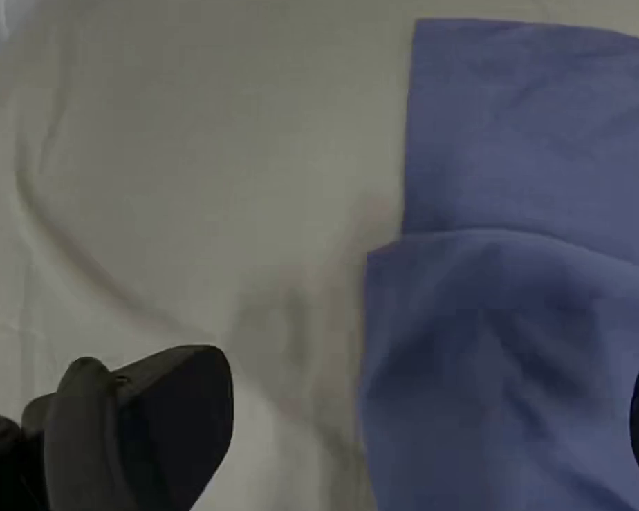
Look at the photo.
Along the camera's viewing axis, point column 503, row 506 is 124 millimeters out.
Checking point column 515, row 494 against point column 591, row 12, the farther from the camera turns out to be point column 591, row 12.
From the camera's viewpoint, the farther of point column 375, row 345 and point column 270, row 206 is point column 270, row 206.
